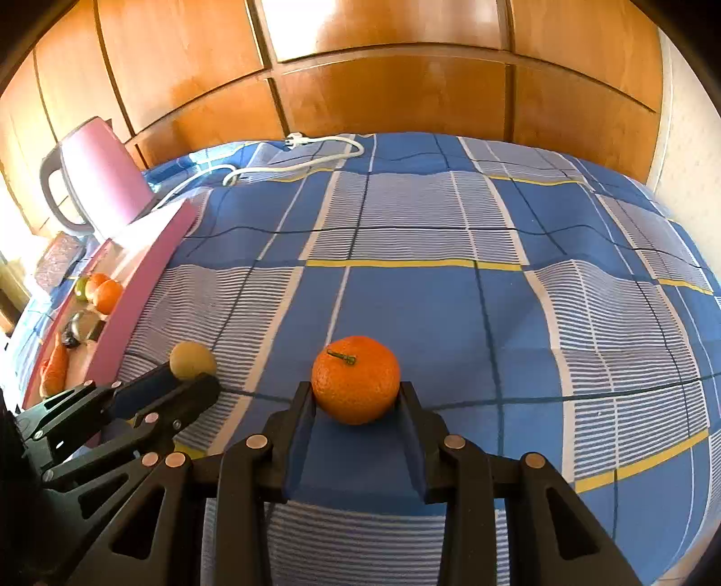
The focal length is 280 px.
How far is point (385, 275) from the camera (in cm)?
18.8
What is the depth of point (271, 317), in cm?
17.8
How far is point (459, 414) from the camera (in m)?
0.115
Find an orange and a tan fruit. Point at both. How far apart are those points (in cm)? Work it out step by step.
Orange: at (356, 378), depth ≈ 10.3 cm
Tan fruit: at (191, 358), depth ≈ 13.1 cm
Gap across the image ≈ 8.9 cm
Depth gap = 13.1 − 10.3 = 2.8 cm
Distance = √(gap across the image² + depth gap²) = √(8.9² + 2.8²) = 9.3 cm
